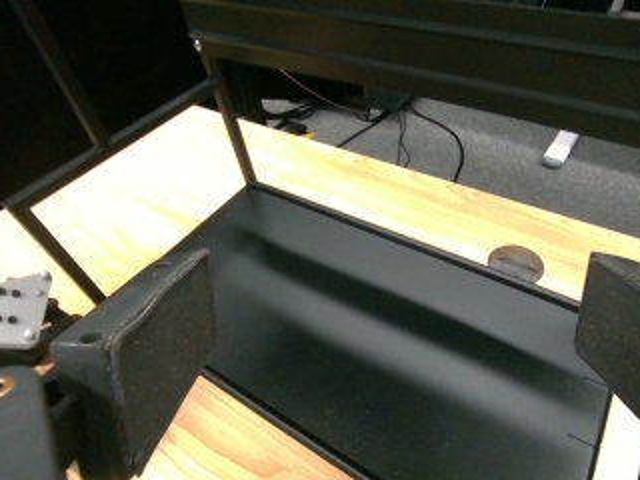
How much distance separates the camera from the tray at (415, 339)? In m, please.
0.312 metres, roughly.
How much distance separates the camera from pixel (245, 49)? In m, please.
0.330 metres, roughly.
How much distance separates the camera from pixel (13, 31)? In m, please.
1.128 metres, roughly.
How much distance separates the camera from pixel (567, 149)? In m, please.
1.548 metres, roughly.
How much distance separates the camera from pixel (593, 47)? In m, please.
0.192 metres, roughly.
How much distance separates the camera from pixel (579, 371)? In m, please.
0.279 metres, roughly.
